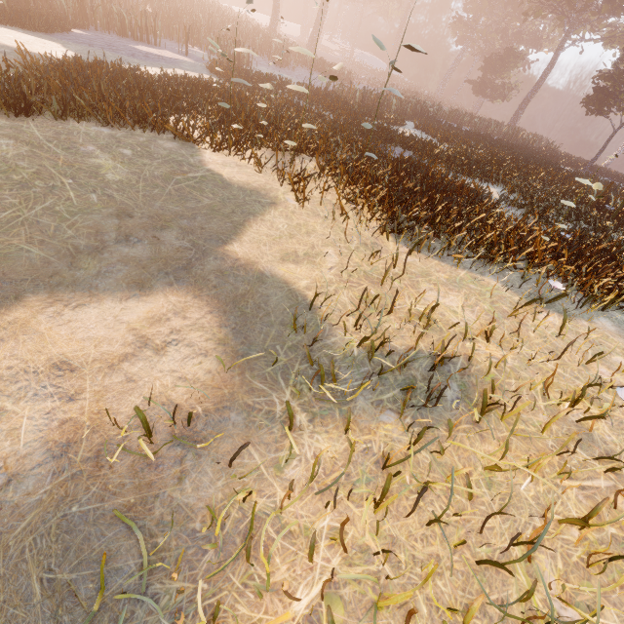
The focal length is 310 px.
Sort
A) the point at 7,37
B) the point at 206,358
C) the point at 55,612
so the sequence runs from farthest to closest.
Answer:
the point at 7,37
the point at 206,358
the point at 55,612

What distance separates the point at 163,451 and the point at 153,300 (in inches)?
57.6

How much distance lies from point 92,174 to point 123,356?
9.48 ft

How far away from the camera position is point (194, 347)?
2750mm

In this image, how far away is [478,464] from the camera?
241 centimetres

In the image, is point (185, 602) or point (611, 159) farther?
point (611, 159)

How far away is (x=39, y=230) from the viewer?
10.3ft

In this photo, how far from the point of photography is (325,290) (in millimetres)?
3564

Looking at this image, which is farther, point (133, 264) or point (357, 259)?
point (357, 259)

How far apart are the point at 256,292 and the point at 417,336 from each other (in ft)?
5.82

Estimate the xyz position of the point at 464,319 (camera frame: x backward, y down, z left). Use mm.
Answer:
(-3402, 80, -1664)

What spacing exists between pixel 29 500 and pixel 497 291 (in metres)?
5.01

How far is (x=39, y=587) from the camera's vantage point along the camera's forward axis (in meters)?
1.58

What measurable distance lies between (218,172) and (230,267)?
230 centimetres

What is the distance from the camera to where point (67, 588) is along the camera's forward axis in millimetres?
1598

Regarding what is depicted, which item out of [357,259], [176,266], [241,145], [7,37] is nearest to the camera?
[176,266]

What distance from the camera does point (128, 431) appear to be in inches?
86.2

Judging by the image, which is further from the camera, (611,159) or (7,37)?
(611,159)

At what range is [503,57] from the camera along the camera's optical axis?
3694 centimetres

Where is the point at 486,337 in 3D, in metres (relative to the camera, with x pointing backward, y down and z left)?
(-3.37, 0.28, -1.88)

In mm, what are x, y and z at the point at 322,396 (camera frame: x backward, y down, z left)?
(-2625, 710, -86)

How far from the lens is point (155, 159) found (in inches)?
186

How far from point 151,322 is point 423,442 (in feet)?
8.30
